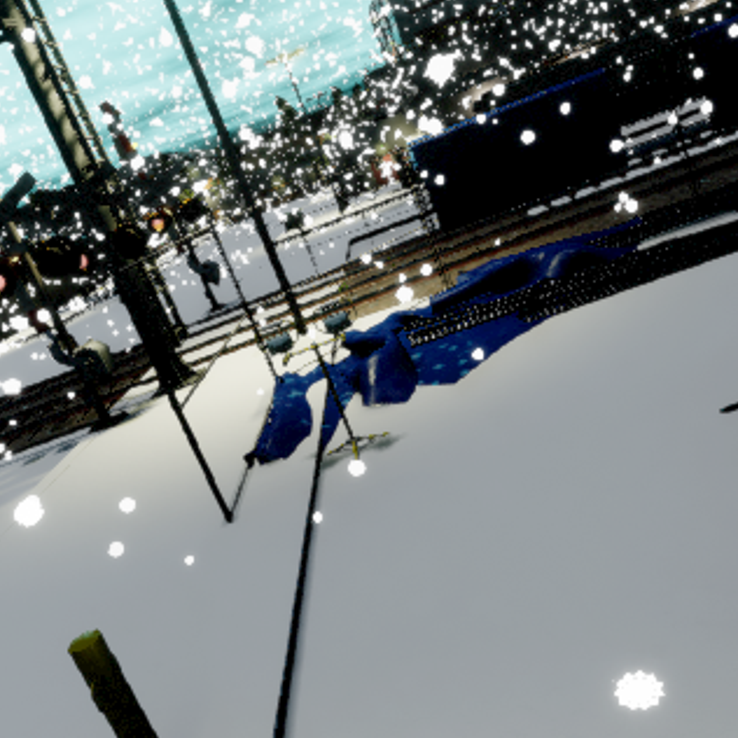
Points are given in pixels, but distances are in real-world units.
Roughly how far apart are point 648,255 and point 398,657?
29.6 feet

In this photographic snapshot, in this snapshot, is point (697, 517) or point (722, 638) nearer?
point (722, 638)

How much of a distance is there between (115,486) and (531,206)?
14.4 m

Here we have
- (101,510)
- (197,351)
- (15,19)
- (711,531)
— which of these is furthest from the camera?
(197,351)

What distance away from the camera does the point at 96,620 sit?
24.1 feet

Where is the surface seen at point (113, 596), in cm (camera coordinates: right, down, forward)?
(-264, 235, 770)

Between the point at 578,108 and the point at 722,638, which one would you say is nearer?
the point at 722,638

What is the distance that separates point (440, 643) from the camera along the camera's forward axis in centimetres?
540

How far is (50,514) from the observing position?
11063 millimetres

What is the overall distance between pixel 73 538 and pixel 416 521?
509cm

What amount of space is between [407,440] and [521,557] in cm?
331

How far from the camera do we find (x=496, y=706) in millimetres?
4636

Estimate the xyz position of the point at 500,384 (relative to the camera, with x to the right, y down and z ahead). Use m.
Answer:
(1.72, 0.19, 9.81)

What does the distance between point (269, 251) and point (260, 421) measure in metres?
5.45

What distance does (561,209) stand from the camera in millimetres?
18928

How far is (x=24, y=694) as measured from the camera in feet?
21.4

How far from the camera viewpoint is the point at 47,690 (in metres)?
6.46

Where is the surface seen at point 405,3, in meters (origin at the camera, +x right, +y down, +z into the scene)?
(2.53, -25.78, 52.51)

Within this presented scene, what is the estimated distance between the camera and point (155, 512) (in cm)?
955

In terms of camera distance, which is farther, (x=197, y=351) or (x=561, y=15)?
(x=561, y=15)

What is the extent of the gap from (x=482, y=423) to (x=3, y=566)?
6469 millimetres

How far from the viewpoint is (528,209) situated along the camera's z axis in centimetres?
2108

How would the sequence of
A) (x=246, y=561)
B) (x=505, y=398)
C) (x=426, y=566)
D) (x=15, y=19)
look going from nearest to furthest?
(x=426, y=566) < (x=246, y=561) < (x=505, y=398) < (x=15, y=19)
